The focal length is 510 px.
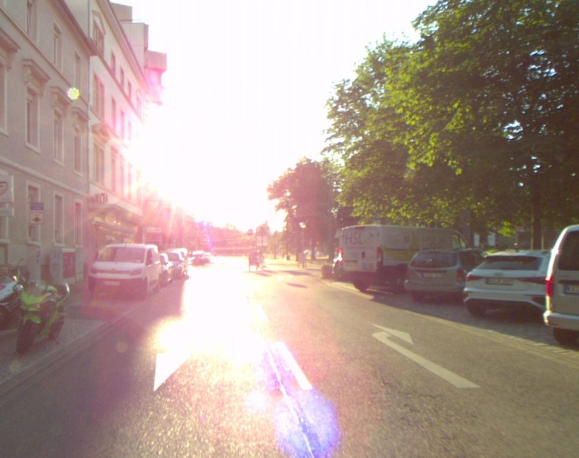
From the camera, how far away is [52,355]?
7.61 meters

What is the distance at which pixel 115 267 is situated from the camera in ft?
50.6

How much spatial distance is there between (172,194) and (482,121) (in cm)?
5930

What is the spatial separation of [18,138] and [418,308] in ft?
45.4

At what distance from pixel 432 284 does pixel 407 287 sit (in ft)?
2.20

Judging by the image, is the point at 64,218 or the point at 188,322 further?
the point at 64,218

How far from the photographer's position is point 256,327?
11173mm

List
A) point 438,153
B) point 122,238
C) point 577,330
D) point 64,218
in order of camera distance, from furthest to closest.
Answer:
point 122,238, point 64,218, point 438,153, point 577,330

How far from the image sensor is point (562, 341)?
801cm

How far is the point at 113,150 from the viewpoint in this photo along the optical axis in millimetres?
30532

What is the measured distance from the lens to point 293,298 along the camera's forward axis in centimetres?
1771

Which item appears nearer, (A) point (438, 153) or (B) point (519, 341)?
(B) point (519, 341)

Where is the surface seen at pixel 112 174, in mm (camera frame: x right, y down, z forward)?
(-11168, -3360, 30339)

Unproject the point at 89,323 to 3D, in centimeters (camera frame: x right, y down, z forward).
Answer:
(-461, 216, 1090)

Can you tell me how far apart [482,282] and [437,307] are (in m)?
3.50

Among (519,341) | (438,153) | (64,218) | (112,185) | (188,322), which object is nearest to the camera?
(519,341)

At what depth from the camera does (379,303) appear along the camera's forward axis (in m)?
15.6

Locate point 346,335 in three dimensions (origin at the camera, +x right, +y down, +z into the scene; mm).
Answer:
(1027, 2110, 10183)

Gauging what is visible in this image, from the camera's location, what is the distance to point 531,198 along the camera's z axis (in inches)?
672

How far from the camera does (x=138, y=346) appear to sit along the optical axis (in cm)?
876

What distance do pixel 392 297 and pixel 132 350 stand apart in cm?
1066

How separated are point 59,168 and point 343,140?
32.2 meters

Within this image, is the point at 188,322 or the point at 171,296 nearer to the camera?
the point at 188,322
